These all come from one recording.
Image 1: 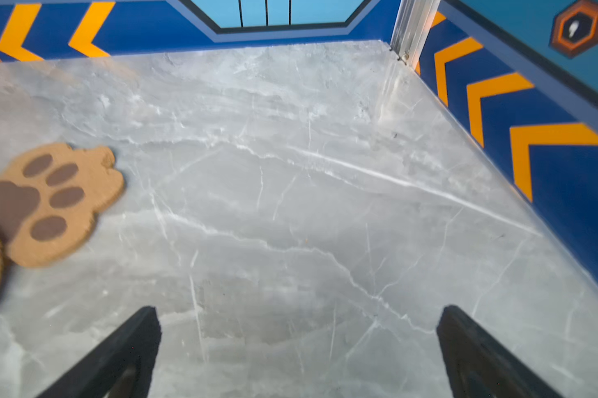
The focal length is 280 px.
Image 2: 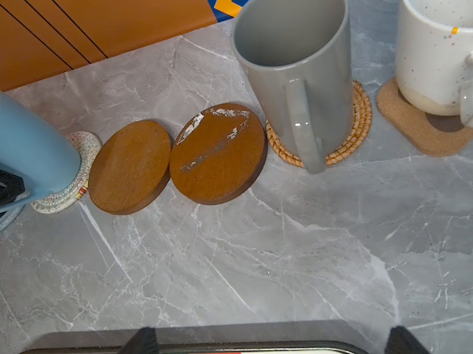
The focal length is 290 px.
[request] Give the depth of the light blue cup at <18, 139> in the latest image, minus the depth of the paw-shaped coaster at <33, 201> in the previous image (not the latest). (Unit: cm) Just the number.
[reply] 7.2
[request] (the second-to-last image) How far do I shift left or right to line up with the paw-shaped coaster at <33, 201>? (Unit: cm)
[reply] left 20.8
